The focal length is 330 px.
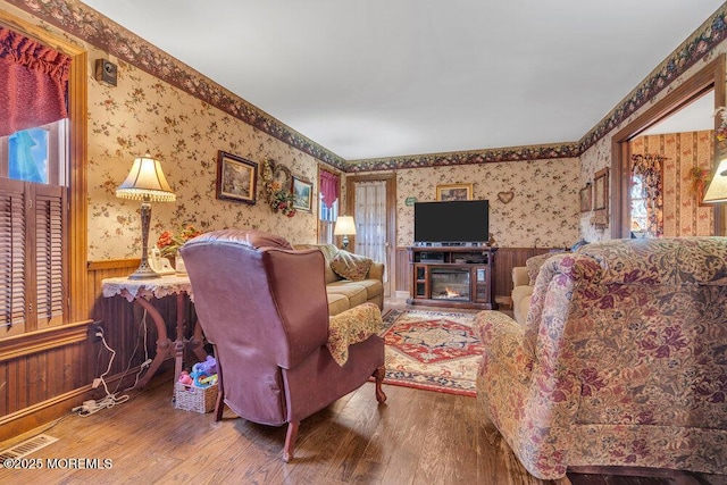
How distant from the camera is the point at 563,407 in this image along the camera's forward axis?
1212 mm

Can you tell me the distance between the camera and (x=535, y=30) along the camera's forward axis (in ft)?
7.30

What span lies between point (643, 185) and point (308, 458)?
18.0 ft

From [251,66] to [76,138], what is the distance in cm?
136

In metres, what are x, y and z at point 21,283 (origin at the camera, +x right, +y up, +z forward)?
(-1.83, -0.22, 1.76)

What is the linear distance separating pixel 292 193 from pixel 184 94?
1734mm

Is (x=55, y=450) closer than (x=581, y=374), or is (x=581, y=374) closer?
(x=581, y=374)

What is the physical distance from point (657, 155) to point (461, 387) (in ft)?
15.4

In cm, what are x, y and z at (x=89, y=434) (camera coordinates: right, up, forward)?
(-141, -99, 170)

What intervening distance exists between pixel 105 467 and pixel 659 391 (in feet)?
7.49

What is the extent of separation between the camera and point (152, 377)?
2379mm

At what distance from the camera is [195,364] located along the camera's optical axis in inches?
93.2

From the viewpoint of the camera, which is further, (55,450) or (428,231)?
(428,231)

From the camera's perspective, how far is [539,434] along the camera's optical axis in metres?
1.23

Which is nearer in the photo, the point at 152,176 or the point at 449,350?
the point at 152,176

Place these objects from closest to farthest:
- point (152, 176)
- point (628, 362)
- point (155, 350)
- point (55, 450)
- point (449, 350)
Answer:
1. point (628, 362)
2. point (55, 450)
3. point (152, 176)
4. point (155, 350)
5. point (449, 350)

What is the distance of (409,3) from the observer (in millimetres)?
1981

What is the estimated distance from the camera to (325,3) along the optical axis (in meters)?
1.98

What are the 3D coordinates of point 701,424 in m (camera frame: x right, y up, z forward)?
(1.30, -0.70, 1.27)

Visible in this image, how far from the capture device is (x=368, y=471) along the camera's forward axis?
1.42m

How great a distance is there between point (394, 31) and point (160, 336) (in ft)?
8.35

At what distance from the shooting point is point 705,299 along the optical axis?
1.12 metres

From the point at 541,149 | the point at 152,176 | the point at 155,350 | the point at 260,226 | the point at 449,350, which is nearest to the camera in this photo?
the point at 152,176
